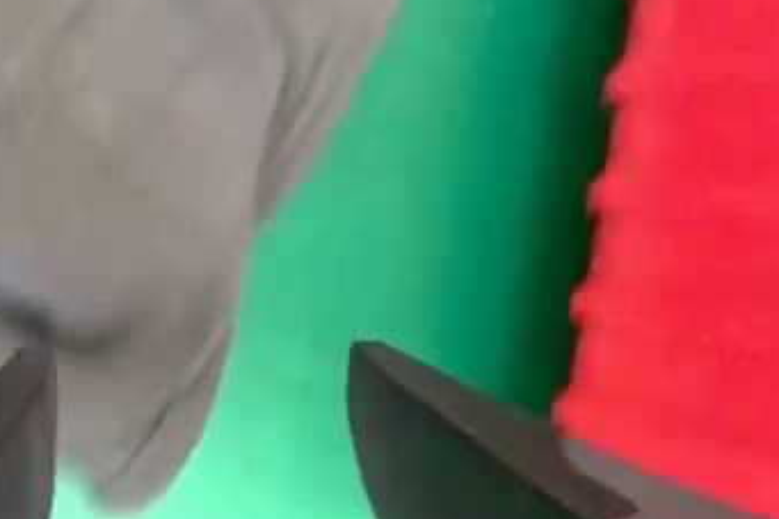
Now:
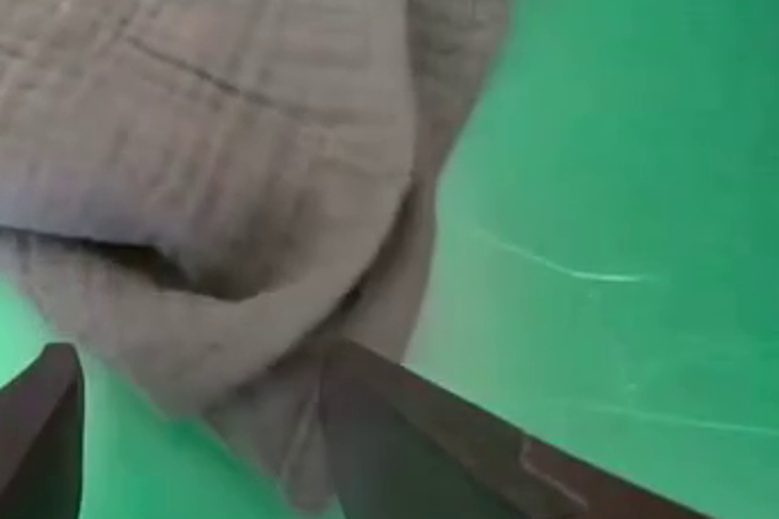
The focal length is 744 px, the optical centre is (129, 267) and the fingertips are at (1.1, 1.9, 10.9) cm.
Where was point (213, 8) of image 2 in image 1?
[127, 100]
